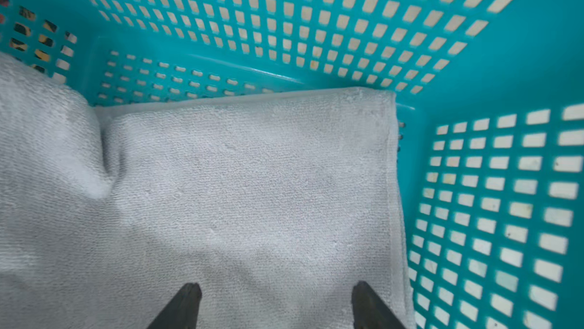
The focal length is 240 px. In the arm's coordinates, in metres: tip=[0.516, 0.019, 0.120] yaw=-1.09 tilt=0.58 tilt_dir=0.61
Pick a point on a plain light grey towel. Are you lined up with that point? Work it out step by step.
Plain light grey towel: at (239, 194)
Going straight down, the gripper lands at: (283, 250)
Error right in the image: about -0.032 m
Error up in the image: about 0.036 m
Image right, in the arm's axes = (cos(yaw), sin(yaw)) = (cos(-1.09), sin(-1.09)) = (0.462, -0.887)
Image up, in the arm's axes = (-sin(yaw), cos(yaw)) = (0.887, 0.462)
Move = error right * image right + error up * image up = -0.032 * (0.462, -0.887) + 0.036 * (0.887, 0.462) = (0.017, 0.045) m
Target = tip + move = (0.516, 0.019) + (0.017, 0.045) = (0.533, 0.064) m
Distance to move = sqrt(0.017^2 + 0.045^2) = 0.048 m
Lined up (within 0.02 m)? 0.048 >= 0.02, so no
